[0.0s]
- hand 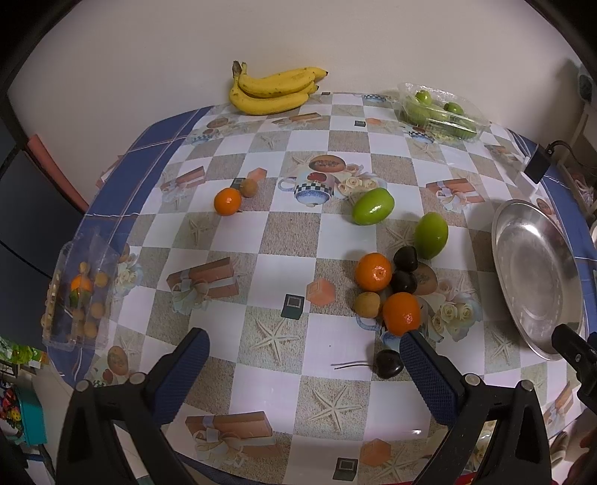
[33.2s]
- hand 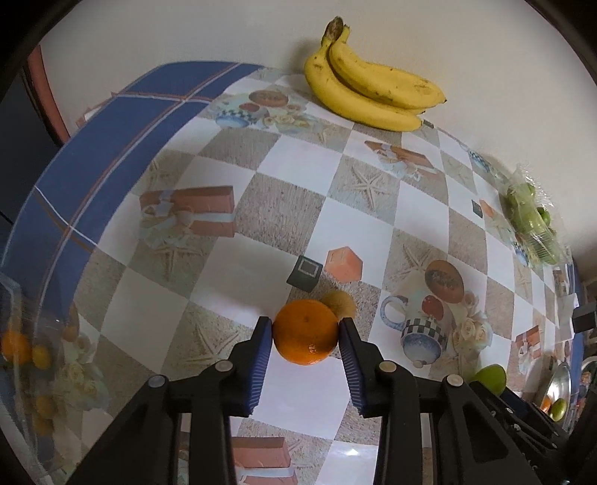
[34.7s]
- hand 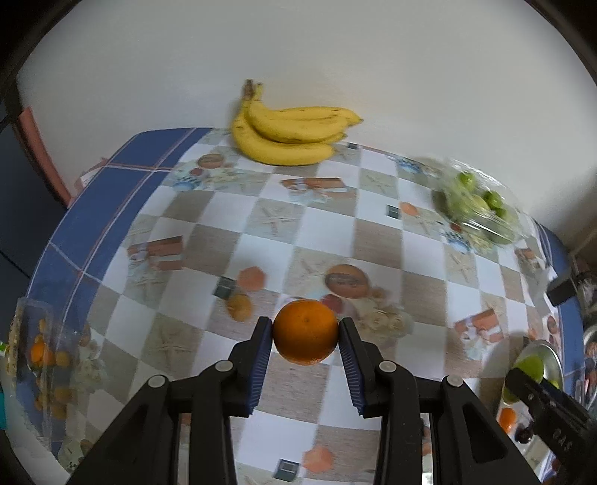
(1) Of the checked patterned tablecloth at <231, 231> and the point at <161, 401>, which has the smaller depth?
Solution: point at <161, 401>
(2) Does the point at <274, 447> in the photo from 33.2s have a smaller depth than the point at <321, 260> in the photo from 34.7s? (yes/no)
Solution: yes
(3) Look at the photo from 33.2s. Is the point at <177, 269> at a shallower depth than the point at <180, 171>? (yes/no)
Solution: yes
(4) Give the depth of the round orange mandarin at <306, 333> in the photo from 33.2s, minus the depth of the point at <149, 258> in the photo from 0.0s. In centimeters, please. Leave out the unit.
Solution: -17.5
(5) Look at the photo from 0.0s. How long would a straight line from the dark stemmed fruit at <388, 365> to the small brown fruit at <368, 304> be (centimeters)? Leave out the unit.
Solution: 6.0
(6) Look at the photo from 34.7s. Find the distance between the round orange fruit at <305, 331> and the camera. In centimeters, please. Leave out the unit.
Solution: 10.5
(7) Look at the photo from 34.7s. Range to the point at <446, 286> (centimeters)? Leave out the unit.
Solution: 25.5
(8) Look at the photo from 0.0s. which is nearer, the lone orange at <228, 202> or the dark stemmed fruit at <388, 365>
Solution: dark stemmed fruit
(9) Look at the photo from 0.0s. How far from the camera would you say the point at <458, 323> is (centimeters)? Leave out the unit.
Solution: 20.1
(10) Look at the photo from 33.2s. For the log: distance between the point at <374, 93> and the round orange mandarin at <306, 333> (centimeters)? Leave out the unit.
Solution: 27.6
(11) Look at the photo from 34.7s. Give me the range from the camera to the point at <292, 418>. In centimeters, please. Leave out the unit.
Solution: 18.1
